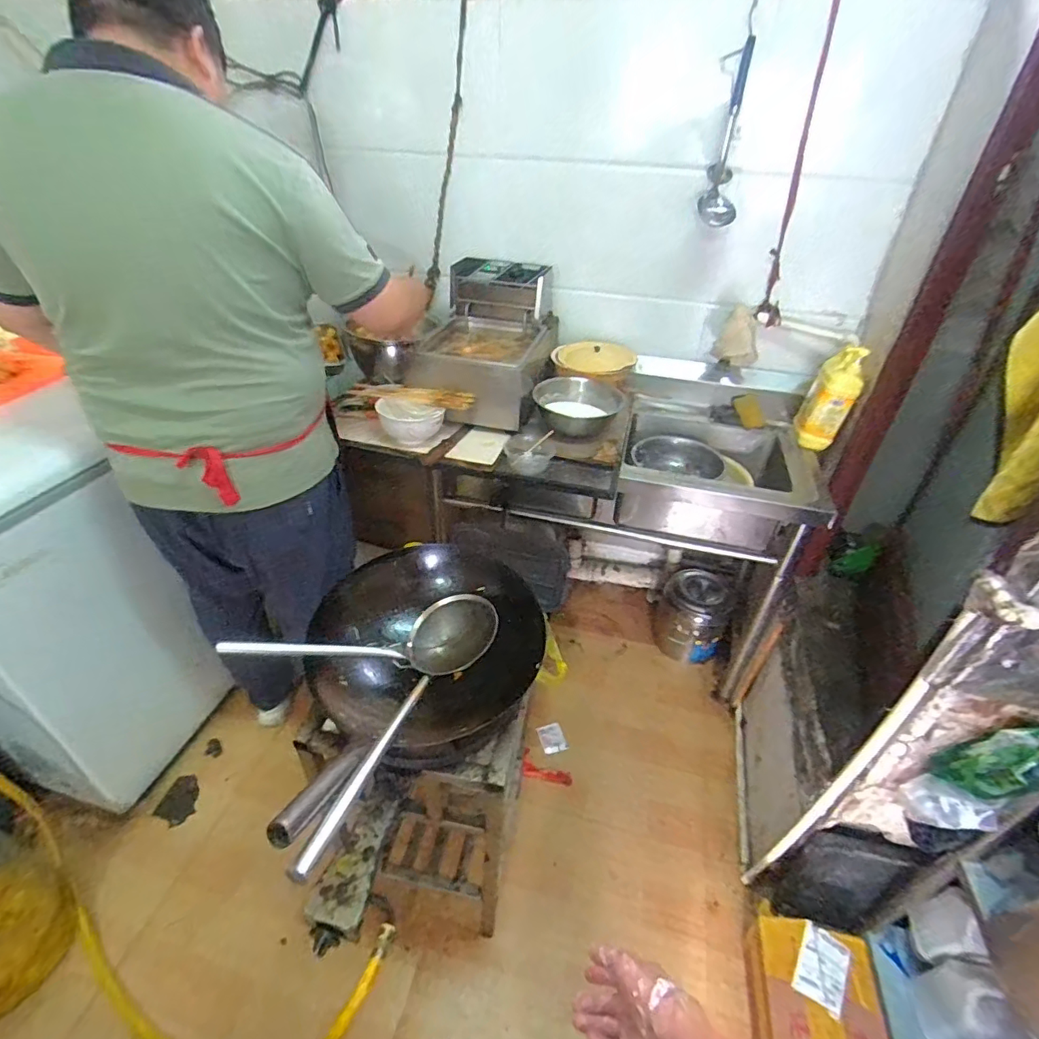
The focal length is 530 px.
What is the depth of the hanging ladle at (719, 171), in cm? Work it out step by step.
Edges: (748, 35), (726, 226)
Real span ≈ 46.3 cm
Span in pixels = √((748 - 726)² + (226 - 35)²) = 192 px
Distance = focal length · real span / span in pixels = 530 · 46.3 / 192 = 127.8 cm
